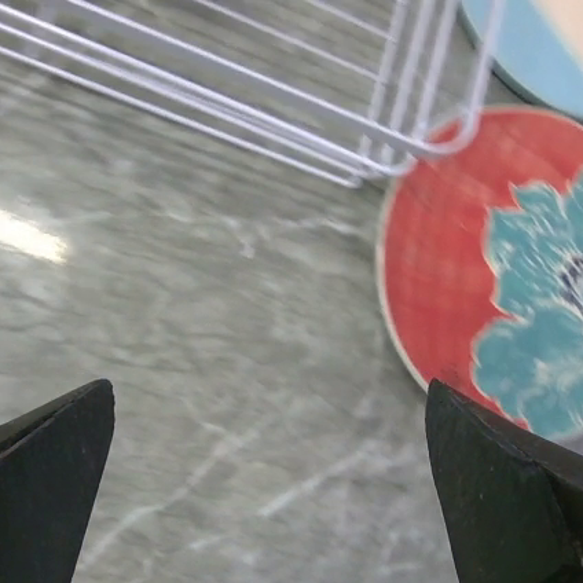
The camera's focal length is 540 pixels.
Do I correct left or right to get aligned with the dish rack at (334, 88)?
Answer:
Right.
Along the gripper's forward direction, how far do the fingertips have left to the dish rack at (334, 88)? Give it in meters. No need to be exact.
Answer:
Around 0.26 meters.
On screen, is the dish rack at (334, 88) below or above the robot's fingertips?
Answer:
Above.
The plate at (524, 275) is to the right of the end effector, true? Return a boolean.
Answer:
True
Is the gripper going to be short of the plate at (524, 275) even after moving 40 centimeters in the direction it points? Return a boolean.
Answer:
False
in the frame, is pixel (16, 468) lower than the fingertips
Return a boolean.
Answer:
True.
